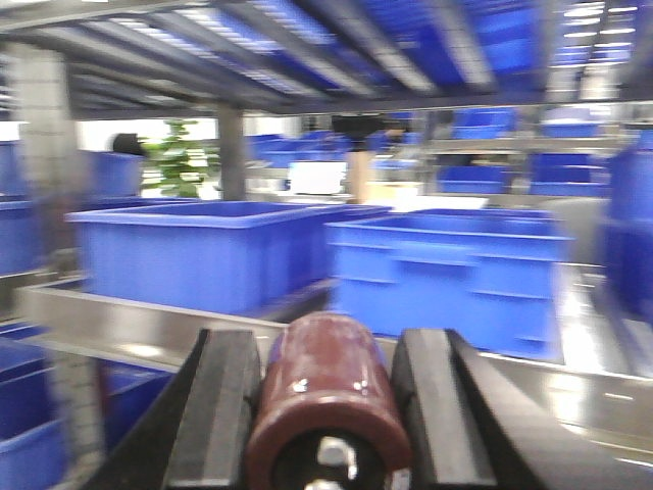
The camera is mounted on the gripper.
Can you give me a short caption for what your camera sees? A gripper holds a glossy, rounded object in front of metal shelving stocked with plastic bins.
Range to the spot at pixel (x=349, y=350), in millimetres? 111 millimeters
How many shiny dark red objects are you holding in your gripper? Just one.
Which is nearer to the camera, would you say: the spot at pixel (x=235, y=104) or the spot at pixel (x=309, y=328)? the spot at pixel (x=309, y=328)
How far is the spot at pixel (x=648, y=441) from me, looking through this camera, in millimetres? 470 millimeters
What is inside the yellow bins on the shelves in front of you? The bins on the shelves are blue, not yellow, and I can't see what's inside them.
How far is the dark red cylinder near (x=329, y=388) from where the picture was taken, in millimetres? 95 millimeters
